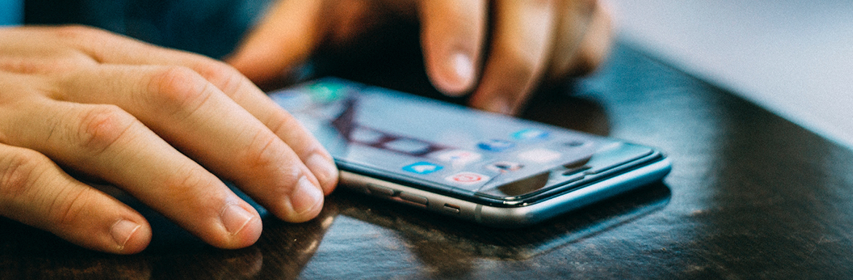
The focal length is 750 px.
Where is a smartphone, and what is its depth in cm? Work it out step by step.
Location: (464, 156)
Endpoints: (270, 95), (662, 176)
Span in the image = √((662 - 270)² + (176 - 95)²) = 400 px
True span ≈ 12.8 cm
Distance from the camera = focal length × true span / span in the image = 750 × 12.8 / 400 = 24.0 cm
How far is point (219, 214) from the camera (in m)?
0.193
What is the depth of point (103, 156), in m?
0.204
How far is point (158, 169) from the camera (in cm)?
20.0
